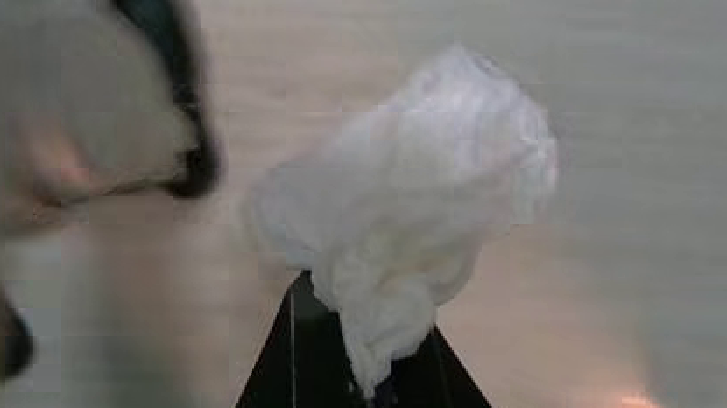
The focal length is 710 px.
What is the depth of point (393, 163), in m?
0.090
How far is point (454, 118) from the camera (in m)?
0.094
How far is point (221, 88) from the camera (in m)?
0.573
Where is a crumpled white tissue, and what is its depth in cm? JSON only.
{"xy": [409, 198], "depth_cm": 8.8}
